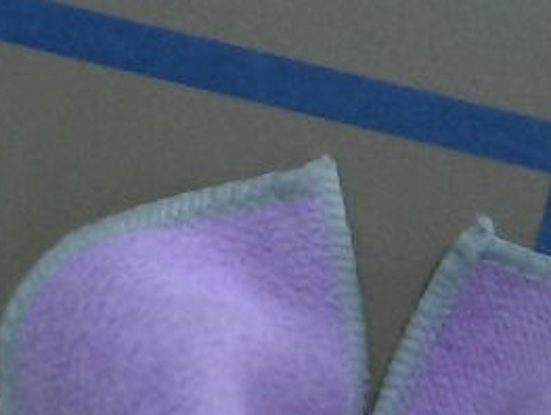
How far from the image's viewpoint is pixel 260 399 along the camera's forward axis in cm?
18.0

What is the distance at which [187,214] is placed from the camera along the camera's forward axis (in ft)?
0.62

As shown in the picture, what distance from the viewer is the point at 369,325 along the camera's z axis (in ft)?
0.65

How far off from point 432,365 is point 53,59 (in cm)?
9.8

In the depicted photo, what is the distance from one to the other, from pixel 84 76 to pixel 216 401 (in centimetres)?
7.2

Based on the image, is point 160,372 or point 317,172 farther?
point 317,172

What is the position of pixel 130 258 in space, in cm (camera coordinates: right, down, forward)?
(-2.7, 1.0, 18.0)

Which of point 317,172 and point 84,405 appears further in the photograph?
point 317,172

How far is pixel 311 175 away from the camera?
19.5 cm

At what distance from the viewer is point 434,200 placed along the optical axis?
0.20 meters

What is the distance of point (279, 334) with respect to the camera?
0.611ft

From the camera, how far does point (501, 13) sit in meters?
0.20

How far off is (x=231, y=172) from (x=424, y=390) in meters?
0.06

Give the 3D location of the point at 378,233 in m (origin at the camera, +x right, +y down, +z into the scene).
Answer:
(0.021, 0.005, 0.198)

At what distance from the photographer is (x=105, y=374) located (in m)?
0.17

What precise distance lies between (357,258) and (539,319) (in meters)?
0.04

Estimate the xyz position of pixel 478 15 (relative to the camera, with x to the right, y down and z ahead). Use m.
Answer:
(0.041, -0.038, 0.199)

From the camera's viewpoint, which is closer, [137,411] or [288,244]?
[137,411]

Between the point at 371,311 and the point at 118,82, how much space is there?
69 millimetres

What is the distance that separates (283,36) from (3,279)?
0.247ft

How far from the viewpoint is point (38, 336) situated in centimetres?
17.5
